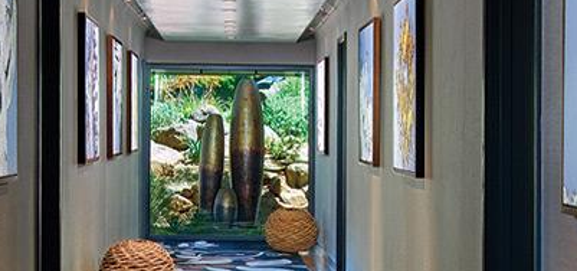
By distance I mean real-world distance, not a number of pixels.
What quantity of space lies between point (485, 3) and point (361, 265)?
4976 mm

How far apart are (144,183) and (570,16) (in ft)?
35.1

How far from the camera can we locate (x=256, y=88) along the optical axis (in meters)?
14.3

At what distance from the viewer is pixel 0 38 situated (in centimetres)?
489

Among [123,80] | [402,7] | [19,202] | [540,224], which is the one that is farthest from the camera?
[123,80]

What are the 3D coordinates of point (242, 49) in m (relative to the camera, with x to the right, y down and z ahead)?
(-0.60, -1.11, 14.16)

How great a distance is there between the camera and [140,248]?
8.91m

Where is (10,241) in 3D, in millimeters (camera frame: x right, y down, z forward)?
(-1381, 527, 5374)

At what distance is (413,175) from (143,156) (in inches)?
310

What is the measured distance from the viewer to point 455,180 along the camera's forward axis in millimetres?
5142

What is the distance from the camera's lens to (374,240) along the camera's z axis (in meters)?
8.30

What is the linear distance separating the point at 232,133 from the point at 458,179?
30.7 feet

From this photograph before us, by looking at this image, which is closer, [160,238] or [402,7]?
[402,7]

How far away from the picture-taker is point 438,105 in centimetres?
560

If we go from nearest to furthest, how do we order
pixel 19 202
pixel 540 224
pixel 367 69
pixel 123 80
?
pixel 540 224, pixel 19 202, pixel 367 69, pixel 123 80

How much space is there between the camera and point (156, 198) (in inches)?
549

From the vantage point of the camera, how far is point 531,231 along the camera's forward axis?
14.6ft

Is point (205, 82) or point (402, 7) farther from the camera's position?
point (205, 82)

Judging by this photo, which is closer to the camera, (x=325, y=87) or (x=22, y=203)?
(x=22, y=203)

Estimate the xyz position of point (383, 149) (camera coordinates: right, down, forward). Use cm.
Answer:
(65, 9, 757)

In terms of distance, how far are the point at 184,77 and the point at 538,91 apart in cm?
1067

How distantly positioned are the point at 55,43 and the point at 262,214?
779cm

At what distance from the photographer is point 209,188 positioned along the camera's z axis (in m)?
14.3
